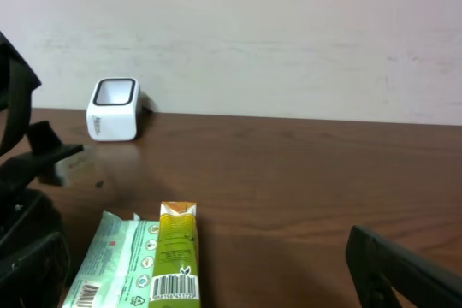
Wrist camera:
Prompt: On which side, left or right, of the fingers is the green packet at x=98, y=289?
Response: Left.

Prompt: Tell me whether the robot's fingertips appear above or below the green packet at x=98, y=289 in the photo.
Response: Above.

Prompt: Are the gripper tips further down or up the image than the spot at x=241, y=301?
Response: Up.

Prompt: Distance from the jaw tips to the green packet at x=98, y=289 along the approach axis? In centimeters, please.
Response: 9.5 centimeters.

